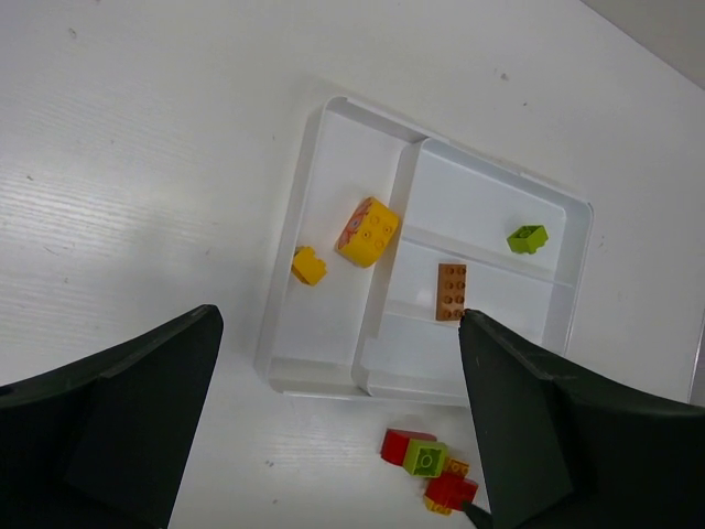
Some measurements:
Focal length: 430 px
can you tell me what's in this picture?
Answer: a white divided tray with a few colorful toy bricks in it sits on a white table, with more bricks just outside it and two dark gripper fingers at the bottom.
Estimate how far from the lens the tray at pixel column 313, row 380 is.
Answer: 42.8 centimetres
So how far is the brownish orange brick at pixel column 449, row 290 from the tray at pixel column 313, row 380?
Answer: 17.8 centimetres
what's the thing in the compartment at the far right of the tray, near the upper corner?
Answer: it's a small lime green toy brick.
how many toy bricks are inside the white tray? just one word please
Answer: four
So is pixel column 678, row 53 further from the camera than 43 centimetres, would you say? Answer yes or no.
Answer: yes
